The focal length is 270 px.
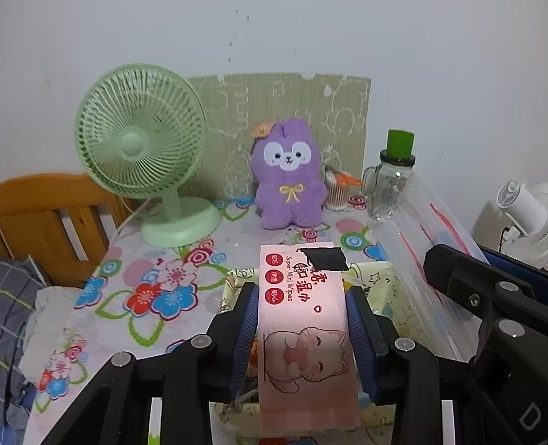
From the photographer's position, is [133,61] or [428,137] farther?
[428,137]

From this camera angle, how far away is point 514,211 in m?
0.507

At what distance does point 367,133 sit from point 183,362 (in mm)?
606

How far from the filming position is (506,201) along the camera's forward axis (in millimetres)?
528

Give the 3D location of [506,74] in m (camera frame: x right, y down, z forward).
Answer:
(0.626, -0.411, 0.459)

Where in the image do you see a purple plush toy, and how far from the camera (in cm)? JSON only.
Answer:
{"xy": [290, 176], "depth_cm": 49.7}

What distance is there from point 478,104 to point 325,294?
0.730 metres

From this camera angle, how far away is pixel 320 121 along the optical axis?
558 mm

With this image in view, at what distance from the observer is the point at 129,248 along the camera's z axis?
1.577 feet

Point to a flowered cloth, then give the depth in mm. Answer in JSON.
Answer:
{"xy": [156, 288], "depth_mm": 394}

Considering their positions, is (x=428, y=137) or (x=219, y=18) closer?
(x=219, y=18)

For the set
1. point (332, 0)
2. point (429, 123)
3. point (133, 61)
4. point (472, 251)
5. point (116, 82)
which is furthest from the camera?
point (429, 123)

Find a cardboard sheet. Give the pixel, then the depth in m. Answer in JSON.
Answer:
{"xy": [289, 110], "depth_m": 0.544}

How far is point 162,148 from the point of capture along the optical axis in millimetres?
360

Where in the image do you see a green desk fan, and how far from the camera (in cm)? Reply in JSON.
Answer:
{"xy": [142, 145], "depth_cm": 34.3}

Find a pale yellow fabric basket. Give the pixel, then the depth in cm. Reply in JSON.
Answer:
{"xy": [380, 279], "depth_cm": 28.7}

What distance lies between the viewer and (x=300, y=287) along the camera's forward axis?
12.1 centimetres

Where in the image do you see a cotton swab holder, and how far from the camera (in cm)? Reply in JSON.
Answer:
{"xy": [338, 190], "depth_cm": 55.0}

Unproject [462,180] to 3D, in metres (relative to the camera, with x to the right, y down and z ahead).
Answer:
(0.530, -0.119, 0.633)

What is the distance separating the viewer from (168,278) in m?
0.413

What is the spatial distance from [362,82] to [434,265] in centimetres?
53.6

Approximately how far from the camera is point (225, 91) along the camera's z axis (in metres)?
0.517
